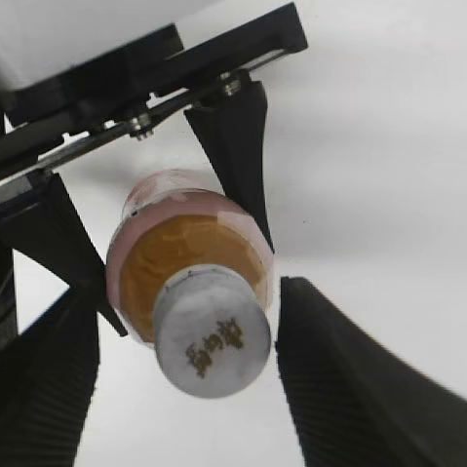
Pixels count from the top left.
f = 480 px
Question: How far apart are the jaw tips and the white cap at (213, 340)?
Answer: 1.1 cm

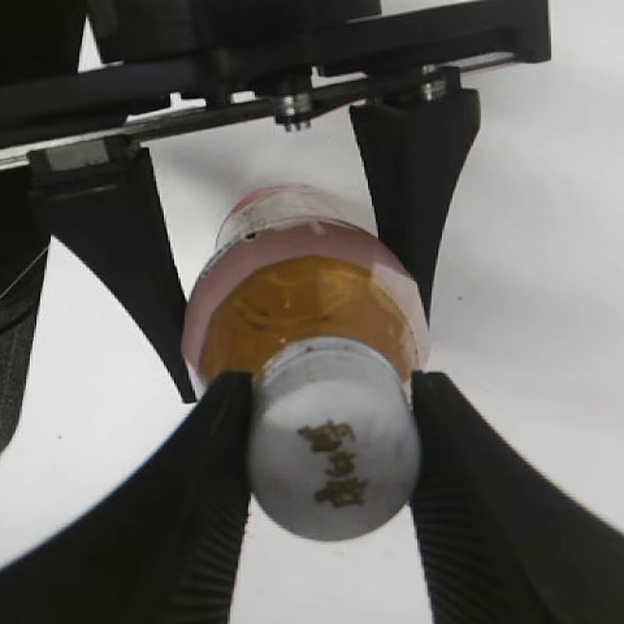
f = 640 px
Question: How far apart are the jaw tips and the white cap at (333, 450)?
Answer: 2.1 cm

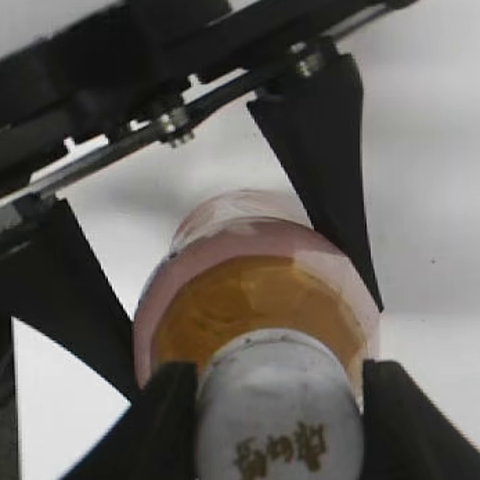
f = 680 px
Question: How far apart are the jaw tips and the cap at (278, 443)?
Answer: 1.6 cm

